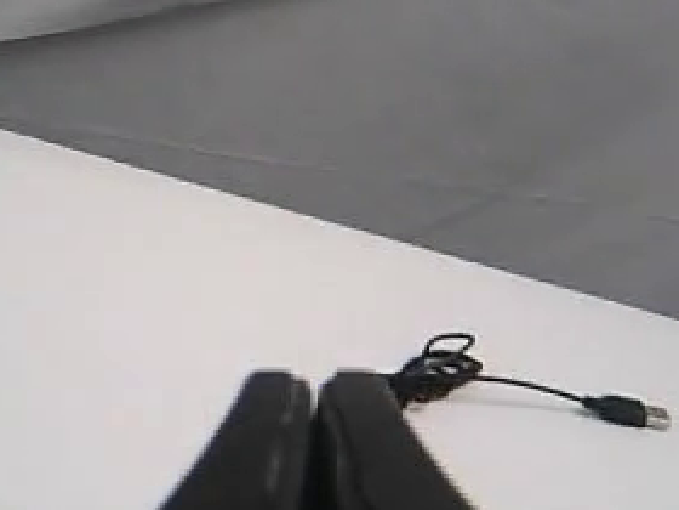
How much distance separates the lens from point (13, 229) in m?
0.628

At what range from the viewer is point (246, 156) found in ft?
3.380

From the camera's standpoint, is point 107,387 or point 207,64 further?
point 207,64

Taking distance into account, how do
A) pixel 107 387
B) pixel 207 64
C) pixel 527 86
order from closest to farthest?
pixel 107 387, pixel 527 86, pixel 207 64

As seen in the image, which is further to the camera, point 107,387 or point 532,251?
point 532,251

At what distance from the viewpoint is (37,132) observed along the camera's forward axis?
107.6 centimetres

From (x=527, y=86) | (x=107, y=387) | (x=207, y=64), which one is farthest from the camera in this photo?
(x=207, y=64)

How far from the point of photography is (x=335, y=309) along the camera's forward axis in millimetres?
601

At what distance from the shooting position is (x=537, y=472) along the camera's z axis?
505 millimetres

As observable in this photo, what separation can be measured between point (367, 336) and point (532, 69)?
417mm

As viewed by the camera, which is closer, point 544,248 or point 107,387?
point 107,387

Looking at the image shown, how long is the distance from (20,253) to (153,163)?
0.456m

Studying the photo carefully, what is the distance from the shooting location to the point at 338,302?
0.610 metres

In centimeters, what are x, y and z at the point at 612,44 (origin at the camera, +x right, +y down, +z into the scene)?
(20.6, -15.9, 90.4)

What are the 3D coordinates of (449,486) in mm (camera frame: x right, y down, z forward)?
(8, 17, 91)

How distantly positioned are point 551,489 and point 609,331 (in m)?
0.148

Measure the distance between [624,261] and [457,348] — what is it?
1.387ft

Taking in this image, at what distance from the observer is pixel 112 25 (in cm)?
101.0

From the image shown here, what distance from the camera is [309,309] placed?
23.52 inches

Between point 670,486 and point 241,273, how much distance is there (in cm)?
23.4

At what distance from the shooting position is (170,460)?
475 millimetres

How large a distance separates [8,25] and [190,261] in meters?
0.492

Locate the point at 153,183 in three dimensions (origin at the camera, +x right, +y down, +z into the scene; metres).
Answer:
(-0.110, -0.043, 0.706)
